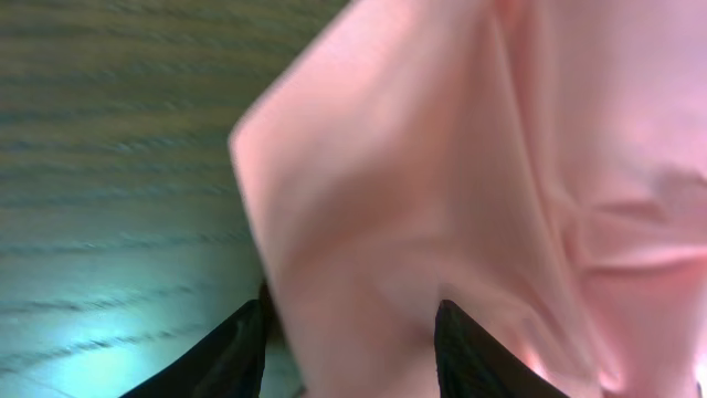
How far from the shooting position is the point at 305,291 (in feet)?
0.33

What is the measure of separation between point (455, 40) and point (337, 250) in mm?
70

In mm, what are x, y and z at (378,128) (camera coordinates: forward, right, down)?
(102, 8, -19)

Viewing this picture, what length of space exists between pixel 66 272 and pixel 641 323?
177 mm

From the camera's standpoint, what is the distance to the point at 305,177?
0.10m

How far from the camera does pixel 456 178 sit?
0.356 feet

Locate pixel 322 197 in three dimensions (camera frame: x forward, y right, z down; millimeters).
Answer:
(100, -8, 0)

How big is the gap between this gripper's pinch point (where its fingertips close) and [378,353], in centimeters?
1.8

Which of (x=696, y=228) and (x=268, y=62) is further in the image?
(x=696, y=228)

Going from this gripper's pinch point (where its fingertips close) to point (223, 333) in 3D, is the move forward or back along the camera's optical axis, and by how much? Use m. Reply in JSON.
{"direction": "back", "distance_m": 0.022}

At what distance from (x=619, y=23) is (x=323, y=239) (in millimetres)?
113

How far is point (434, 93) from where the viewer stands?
0.10m

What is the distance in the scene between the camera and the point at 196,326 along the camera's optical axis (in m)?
0.10

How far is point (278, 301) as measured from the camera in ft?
0.33

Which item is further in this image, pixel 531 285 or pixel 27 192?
pixel 531 285

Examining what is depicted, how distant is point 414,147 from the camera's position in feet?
0.35

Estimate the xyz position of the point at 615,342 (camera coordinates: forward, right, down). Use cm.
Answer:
(11.9, 8.9, 4.8)

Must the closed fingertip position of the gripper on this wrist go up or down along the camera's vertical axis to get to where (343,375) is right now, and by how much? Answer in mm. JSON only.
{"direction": "down", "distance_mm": 18}

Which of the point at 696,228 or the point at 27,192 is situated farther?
the point at 696,228

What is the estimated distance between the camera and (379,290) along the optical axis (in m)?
0.11

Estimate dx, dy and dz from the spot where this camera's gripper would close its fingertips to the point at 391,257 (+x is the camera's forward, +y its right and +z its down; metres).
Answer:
(0.011, 0.012, -0.017)

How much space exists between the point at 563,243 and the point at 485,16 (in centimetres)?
7.5

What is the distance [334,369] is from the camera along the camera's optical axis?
0.10m
